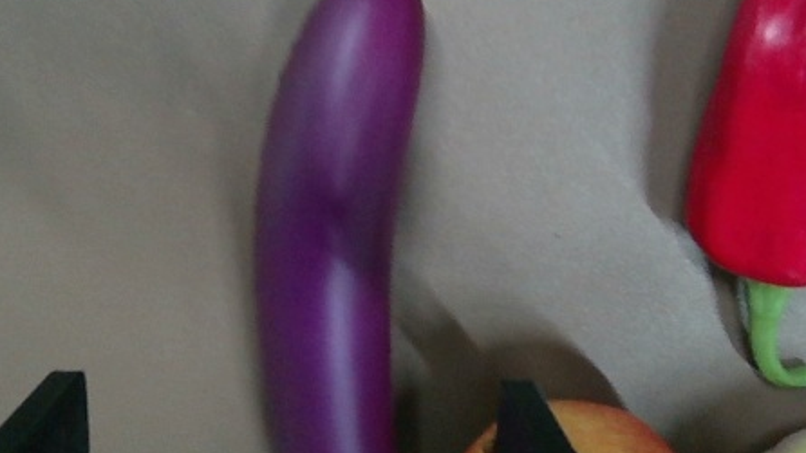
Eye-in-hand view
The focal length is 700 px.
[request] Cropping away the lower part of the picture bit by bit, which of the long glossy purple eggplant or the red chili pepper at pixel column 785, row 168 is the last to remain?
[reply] the long glossy purple eggplant
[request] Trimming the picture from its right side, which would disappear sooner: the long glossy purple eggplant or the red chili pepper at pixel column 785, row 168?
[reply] the red chili pepper
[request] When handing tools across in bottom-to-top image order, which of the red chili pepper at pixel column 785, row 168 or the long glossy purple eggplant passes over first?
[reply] the red chili pepper
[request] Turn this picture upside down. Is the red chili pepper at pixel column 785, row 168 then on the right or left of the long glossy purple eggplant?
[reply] left
